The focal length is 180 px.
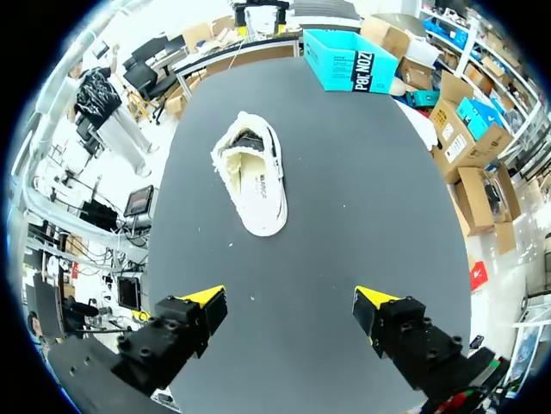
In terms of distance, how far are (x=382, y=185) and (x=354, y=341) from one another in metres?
0.284

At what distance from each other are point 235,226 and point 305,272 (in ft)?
0.472

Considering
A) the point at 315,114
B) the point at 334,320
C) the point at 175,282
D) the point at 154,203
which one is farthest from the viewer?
the point at 154,203

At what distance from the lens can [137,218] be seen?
880 millimetres

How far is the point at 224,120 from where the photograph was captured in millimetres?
418

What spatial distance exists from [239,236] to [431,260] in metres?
0.358

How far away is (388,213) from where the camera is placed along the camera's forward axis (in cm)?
29.2

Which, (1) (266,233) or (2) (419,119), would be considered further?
(2) (419,119)

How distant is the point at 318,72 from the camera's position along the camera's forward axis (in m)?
0.425

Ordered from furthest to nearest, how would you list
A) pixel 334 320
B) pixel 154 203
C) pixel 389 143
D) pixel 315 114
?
pixel 154 203 > pixel 315 114 > pixel 389 143 > pixel 334 320

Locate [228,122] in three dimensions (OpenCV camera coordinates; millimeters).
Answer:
(-156, -259, 413)

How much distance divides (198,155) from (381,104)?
1.726 ft

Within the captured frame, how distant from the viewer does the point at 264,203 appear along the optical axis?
0.965ft

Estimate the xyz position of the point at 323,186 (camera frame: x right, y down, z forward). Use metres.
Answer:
(0.065, -0.060, 0.320)

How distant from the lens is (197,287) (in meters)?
0.279

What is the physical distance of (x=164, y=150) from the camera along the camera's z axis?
5.137ft

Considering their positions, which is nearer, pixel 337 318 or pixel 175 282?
pixel 337 318

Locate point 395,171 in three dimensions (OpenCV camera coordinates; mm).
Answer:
(226, -101, 320)

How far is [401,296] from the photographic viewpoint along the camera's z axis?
241 millimetres

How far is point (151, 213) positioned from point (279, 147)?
1006 millimetres

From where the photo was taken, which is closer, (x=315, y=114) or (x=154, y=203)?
(x=315, y=114)

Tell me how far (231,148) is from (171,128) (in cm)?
224.3

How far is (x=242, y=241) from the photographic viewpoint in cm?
30.0
